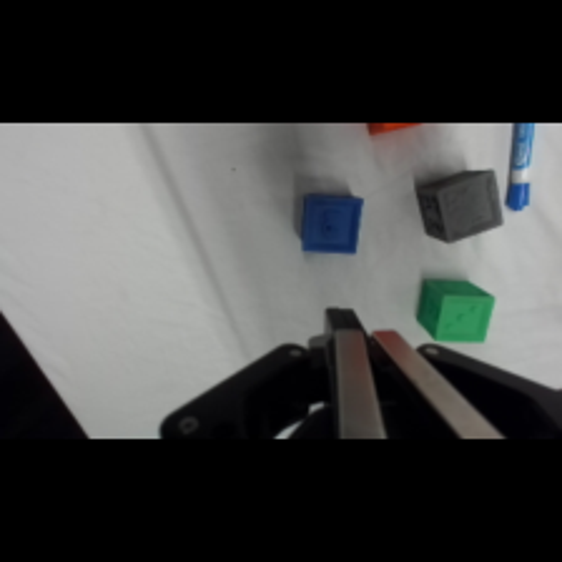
Taking depth into account, what's the distance between point (217, 292) and point (21, 262), in cm?
24.3

Is a blue cube visible?
yes

